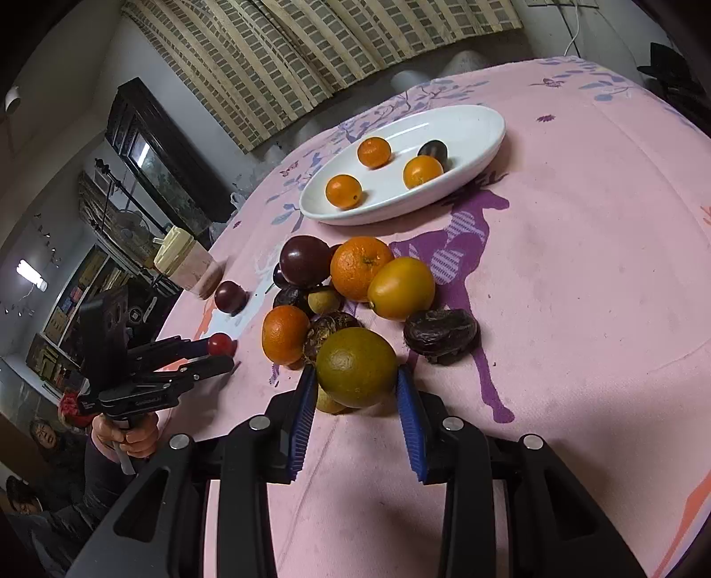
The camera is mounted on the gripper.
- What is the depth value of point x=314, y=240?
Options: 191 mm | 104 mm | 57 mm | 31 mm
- 191 mm
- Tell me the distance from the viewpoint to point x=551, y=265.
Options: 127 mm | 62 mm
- 127 mm
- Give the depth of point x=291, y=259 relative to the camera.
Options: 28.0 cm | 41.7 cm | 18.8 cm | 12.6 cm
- 18.8 cm
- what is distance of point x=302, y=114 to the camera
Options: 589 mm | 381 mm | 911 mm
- 911 mm
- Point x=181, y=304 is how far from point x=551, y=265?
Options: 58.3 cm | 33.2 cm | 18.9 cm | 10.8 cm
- 58.3 cm
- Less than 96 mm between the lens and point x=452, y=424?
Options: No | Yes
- Yes
